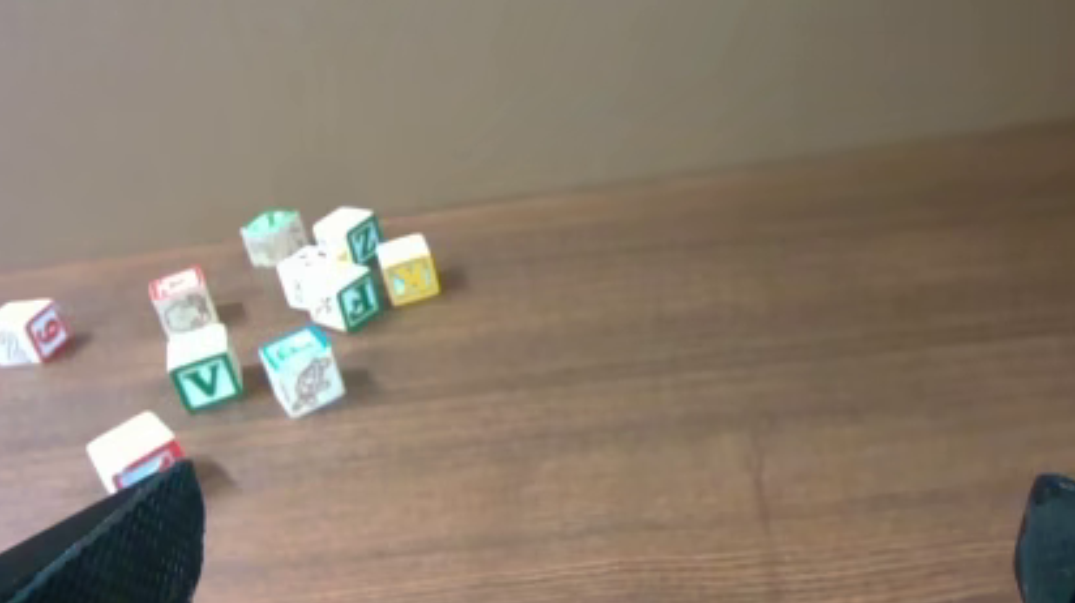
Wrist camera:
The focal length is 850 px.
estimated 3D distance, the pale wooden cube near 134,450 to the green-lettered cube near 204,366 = 7.2 centimetres.
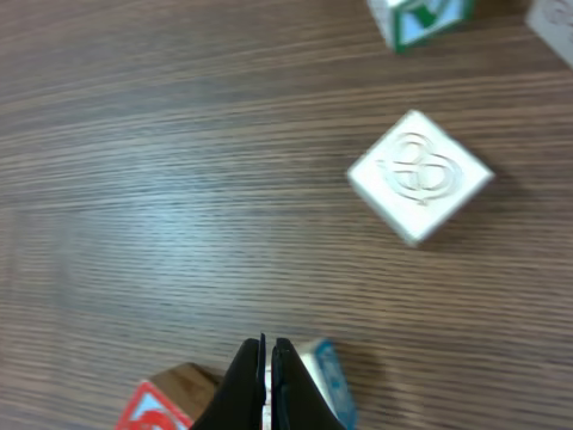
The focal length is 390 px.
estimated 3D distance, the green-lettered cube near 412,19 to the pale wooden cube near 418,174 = 6.2 centimetres.
